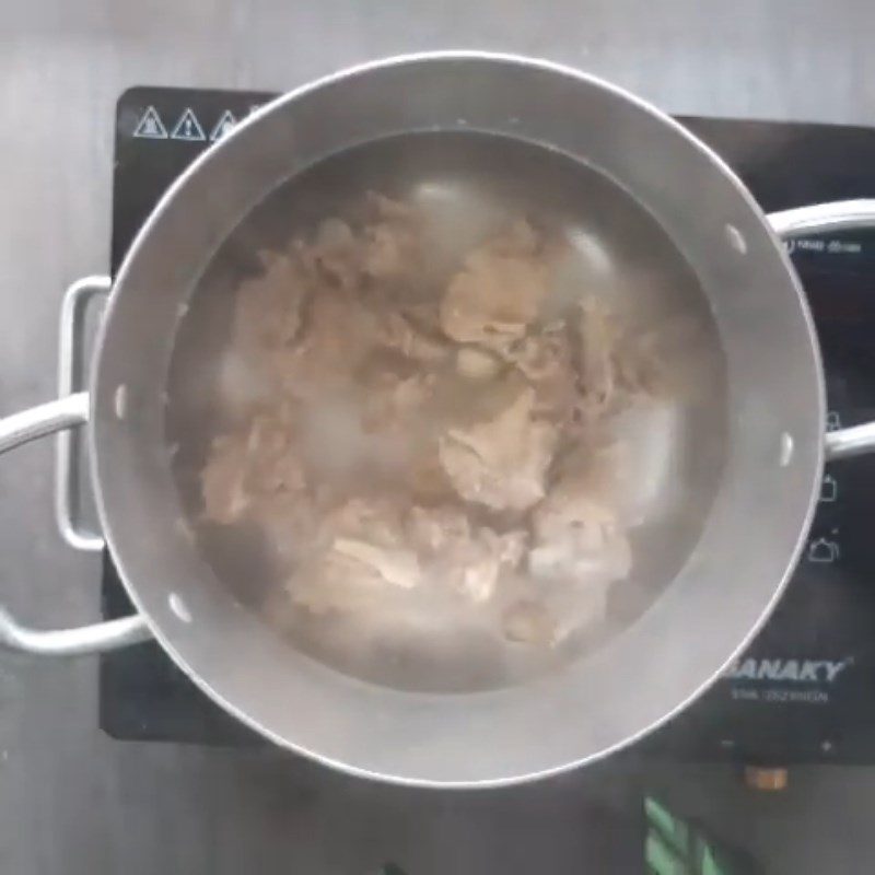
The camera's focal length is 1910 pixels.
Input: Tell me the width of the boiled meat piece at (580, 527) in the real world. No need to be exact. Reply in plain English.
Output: The true width of the boiled meat piece at (580, 527) is 37 mm.
